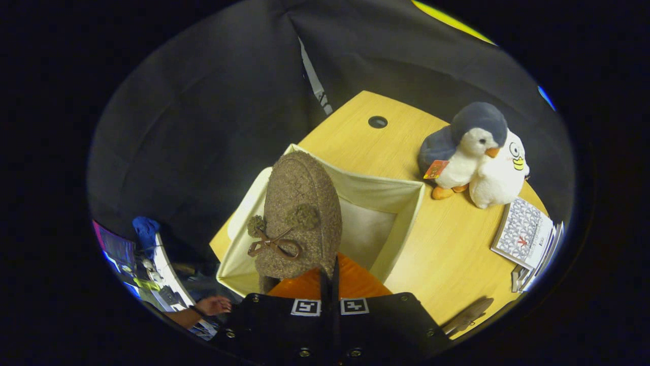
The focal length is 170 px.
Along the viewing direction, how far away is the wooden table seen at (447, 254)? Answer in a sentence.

I'd say 26.2cm.

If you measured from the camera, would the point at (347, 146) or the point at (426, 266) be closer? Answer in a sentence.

The point at (426, 266) is closer.

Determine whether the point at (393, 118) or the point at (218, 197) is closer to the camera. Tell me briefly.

The point at (393, 118).

